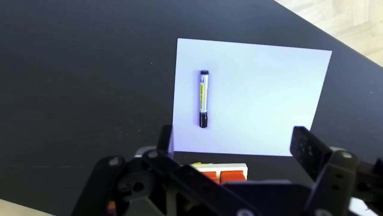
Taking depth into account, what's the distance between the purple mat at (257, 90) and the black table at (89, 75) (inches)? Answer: 14.1 in
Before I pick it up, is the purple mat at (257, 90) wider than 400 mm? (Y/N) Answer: N
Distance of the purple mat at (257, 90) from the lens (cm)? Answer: 48.6 cm
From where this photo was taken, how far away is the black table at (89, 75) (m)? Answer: 0.456 m
